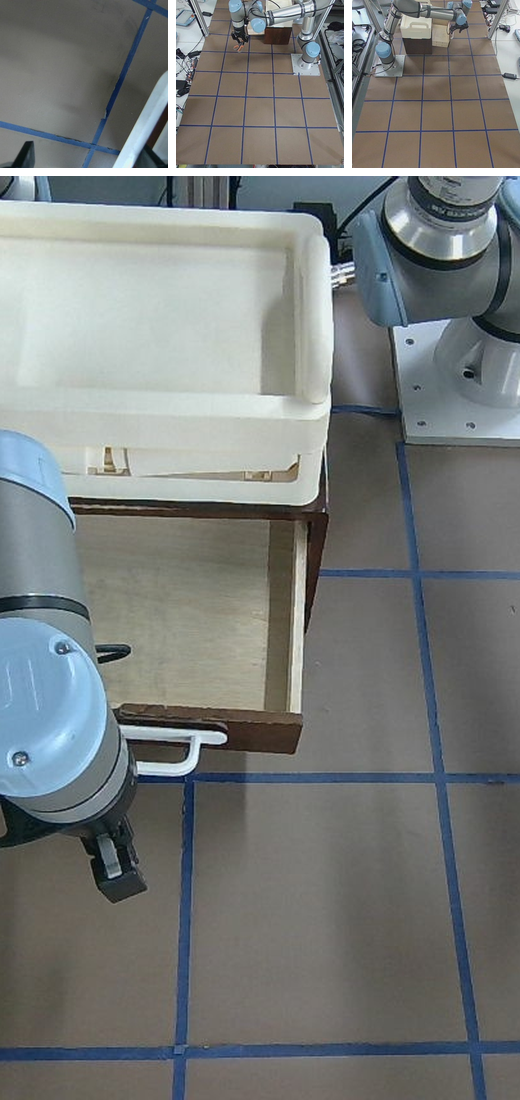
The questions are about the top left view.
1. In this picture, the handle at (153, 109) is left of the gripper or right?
Right.
